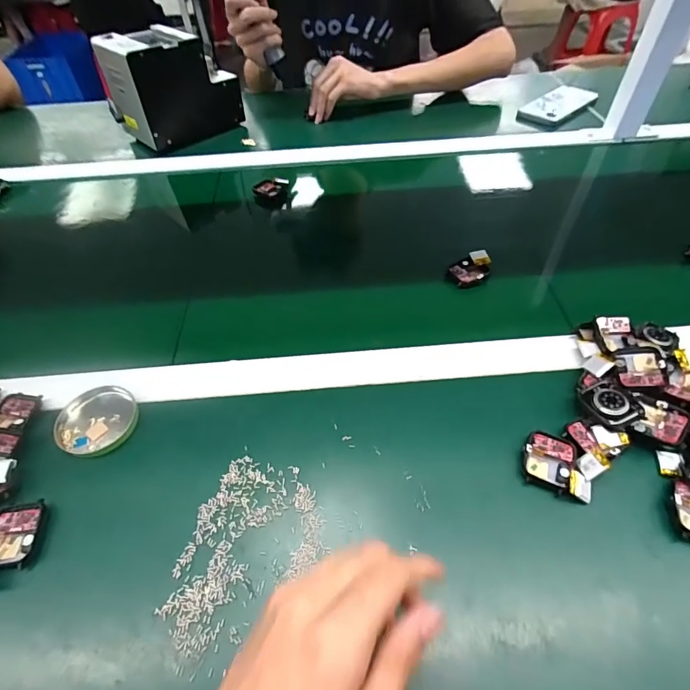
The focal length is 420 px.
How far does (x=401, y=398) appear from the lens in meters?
0.382

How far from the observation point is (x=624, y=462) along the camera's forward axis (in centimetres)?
33.7

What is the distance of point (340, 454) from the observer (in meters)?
0.350

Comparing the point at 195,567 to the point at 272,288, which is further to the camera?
the point at 272,288

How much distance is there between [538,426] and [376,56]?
0.837 m

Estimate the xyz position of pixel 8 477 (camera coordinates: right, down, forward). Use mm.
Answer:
(-261, 103, 328)

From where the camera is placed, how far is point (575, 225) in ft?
2.665

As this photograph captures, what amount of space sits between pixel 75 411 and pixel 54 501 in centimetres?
8.0

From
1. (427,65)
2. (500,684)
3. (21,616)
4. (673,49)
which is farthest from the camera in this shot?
(427,65)

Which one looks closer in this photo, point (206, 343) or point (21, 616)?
point (21, 616)

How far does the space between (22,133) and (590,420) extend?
1206 mm

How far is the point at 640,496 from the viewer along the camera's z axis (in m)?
0.320

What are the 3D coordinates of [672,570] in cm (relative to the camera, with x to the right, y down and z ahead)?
(22.4, 15.4, 28.9)

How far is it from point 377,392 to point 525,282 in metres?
0.231

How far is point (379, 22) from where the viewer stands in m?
0.820

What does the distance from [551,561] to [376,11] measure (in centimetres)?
94.3

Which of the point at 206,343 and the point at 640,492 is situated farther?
the point at 206,343

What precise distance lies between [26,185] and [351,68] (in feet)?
1.872

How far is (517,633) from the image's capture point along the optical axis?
271 mm

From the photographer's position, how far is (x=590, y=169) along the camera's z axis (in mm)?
750

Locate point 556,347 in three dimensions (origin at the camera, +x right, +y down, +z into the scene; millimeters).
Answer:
(205, 3, 409)

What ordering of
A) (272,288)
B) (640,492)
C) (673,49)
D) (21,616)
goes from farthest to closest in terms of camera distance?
(272,288)
(673,49)
(640,492)
(21,616)

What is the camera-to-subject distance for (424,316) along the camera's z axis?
48.0cm
